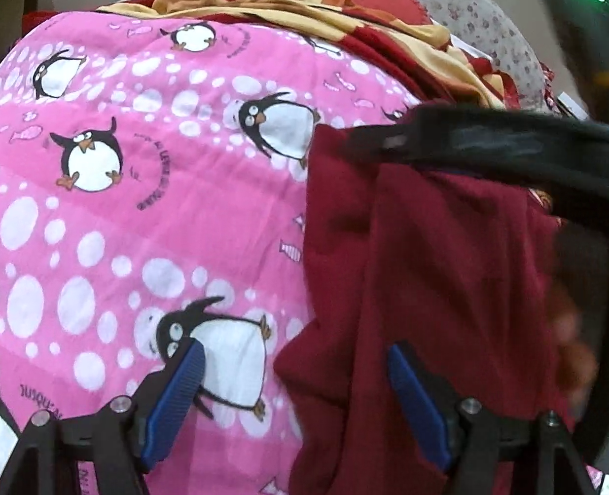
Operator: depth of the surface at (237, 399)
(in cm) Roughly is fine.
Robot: Around 11 centimetres.
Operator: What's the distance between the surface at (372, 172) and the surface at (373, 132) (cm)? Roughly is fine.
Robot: Approximately 3 centimetres.
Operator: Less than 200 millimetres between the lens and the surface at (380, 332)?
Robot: yes
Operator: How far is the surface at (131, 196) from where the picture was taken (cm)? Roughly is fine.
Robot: The surface at (131, 196) sits about 12 centimetres away.
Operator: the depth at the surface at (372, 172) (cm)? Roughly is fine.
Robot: It's roughly 17 centimetres from the lens.
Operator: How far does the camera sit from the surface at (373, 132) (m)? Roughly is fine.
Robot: It's about 0.14 metres away.
